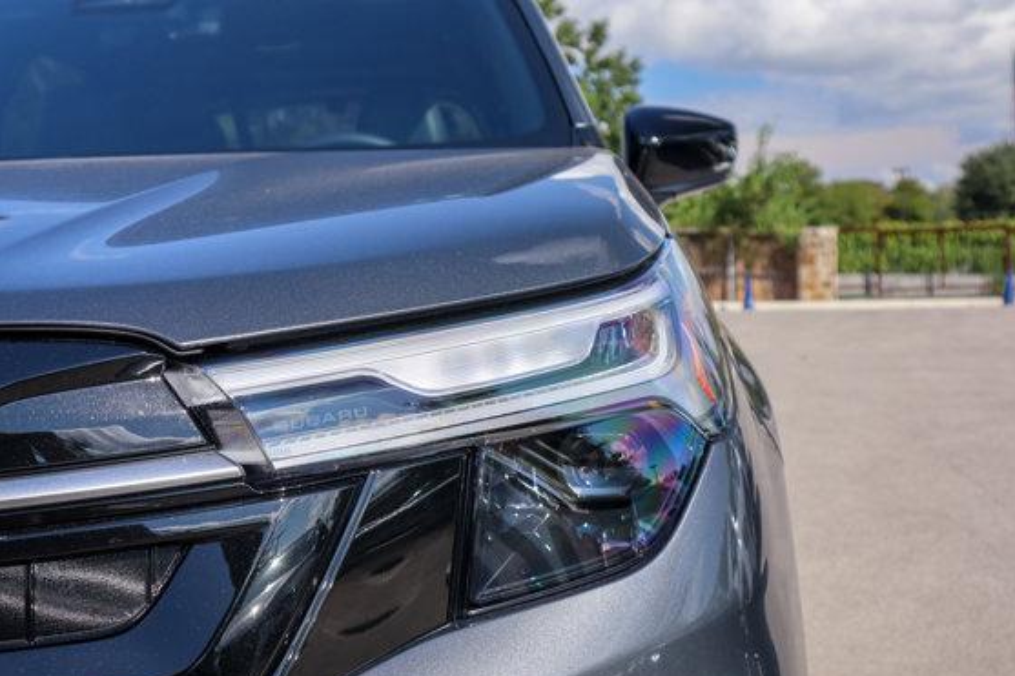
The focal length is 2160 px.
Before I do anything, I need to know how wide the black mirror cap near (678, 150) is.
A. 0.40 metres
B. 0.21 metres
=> B.
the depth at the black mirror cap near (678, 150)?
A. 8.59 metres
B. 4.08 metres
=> B.
